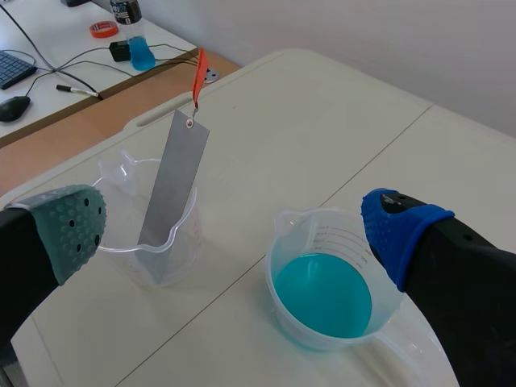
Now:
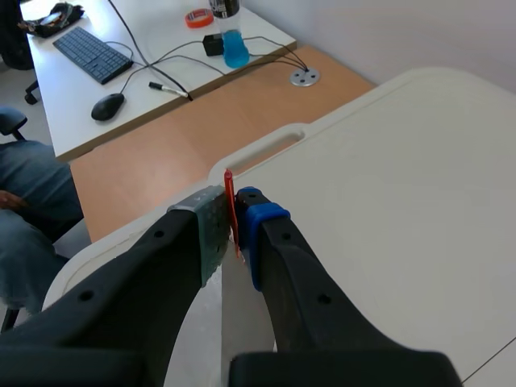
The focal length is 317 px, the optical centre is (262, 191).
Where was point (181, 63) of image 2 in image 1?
[88, 68]
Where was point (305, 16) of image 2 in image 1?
[202, 25]
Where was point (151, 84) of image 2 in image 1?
[58, 86]
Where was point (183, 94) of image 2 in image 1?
[93, 94]
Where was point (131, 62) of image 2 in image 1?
[35, 68]
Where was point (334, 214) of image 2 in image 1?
[221, 144]
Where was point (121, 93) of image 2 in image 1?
[26, 95]
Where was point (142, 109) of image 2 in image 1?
[50, 109]
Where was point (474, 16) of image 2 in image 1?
[321, 18]
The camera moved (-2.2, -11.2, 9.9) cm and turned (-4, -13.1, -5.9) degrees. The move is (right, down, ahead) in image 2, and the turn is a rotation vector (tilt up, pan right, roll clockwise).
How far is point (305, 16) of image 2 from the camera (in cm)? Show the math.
In image 1: (202, 25)
Lens distortion: small
With the camera's turn undone = (202, 25) rotated by (4, 13.1, 5.9) degrees = (293, -4)
Shift in y = -4 - 16 = -20 px
Pixels from centre = -4 - 191 = -195 px
Depth = (focal length · move down - pixels from centre · move ahead) / shift = (317 · (-11.2) - (-195) · 9.9) / (-20) = (-3550.4 - (-1930.5)) / (-20) = -1619.9 / (-20) = 81.0 cm
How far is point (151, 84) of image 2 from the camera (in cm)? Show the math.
In image 1: (58, 86)
Lens distortion: small
With the camera's turn undone = (58, 86) rotated by (4, 13.1, 5.9) degrees = (156, 58)
Shift in y = 58 - 84 = -26 px
Pixels from centre = 58 - 191 = -133 px
Depth = (focal length · move down - pixels from centre · move ahead) / shift = (317 · (-11.2) - (-133) · 9.9) / (-26) = (-3550.4 - (-1316.7)) / (-26) = -2233.7 / (-26) = 85.9 cm
